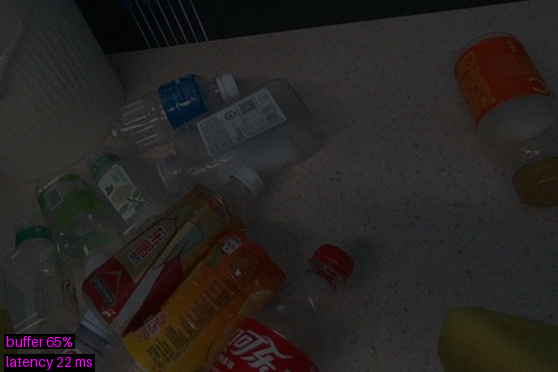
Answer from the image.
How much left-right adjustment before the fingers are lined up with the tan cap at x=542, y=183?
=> right by 22.5 centimetres
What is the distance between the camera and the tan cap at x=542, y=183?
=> roughly 29.9 centimetres
